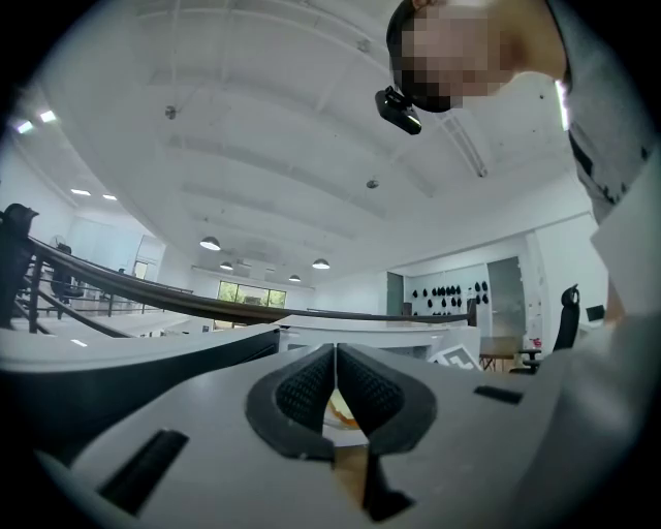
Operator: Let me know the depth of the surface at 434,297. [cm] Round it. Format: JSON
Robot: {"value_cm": 446}
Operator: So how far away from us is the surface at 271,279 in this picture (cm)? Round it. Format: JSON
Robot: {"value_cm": 635}
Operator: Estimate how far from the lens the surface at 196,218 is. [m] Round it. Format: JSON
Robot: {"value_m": 4.16}
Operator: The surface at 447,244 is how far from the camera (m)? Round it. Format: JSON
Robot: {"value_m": 2.59}
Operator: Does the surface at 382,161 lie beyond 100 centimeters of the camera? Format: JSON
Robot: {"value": true}
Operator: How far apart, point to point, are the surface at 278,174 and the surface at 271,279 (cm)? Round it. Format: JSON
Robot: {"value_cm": 457}
